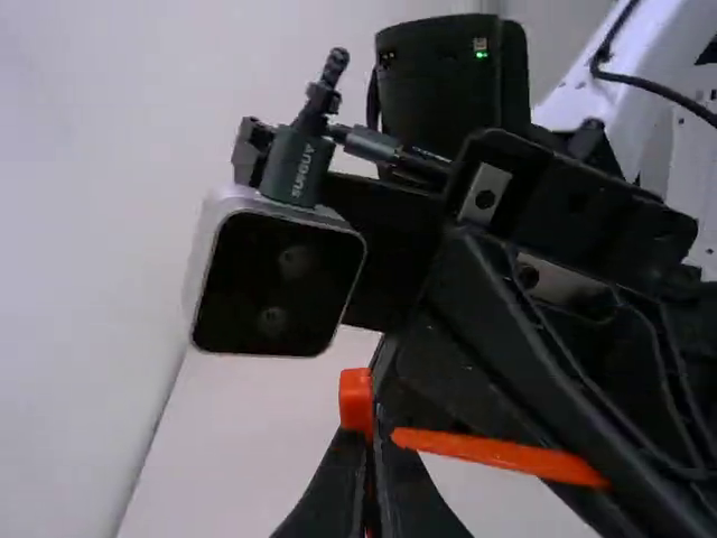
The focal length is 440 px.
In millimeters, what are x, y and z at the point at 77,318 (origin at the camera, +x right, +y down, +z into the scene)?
(-430, 68, 642)

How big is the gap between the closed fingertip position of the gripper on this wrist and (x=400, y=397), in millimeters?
43

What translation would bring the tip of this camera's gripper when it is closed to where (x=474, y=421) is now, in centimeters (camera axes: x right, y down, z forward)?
(2.4, 0.0, 0.5)

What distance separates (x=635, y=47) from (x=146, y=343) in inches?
33.22

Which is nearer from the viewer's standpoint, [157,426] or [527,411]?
[527,411]

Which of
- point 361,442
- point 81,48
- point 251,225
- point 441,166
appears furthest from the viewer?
point 81,48

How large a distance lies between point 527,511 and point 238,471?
37.7 cm

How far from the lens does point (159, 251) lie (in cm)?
88.4

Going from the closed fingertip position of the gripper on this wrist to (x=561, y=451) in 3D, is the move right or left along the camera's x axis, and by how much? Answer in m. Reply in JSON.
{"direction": "right", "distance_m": 0.035}

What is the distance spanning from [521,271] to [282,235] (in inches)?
2.51

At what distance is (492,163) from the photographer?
129 mm

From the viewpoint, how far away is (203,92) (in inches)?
31.03

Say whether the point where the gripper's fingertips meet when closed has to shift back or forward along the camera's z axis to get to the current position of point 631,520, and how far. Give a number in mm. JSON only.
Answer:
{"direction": "back", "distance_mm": 27}

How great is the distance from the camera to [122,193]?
2.729ft

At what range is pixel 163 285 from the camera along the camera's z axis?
2.991 feet

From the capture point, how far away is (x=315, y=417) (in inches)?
26.02

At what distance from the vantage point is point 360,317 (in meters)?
0.150

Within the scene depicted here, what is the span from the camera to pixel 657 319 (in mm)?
116

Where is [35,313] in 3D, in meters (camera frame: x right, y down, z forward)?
(-0.433, 0.052, 0.563)

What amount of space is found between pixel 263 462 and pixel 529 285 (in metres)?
0.582

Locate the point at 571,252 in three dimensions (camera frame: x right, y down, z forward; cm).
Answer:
(6.1, -0.6, 13.1)

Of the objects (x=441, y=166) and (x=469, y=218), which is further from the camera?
(x=441, y=166)

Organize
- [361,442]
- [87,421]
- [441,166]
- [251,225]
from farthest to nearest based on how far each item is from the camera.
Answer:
[87,421], [441,166], [251,225], [361,442]

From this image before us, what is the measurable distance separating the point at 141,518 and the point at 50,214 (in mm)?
460

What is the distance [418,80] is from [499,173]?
0.083 meters

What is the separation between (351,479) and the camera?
2.53 inches

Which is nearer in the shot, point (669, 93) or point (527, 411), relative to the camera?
point (527, 411)
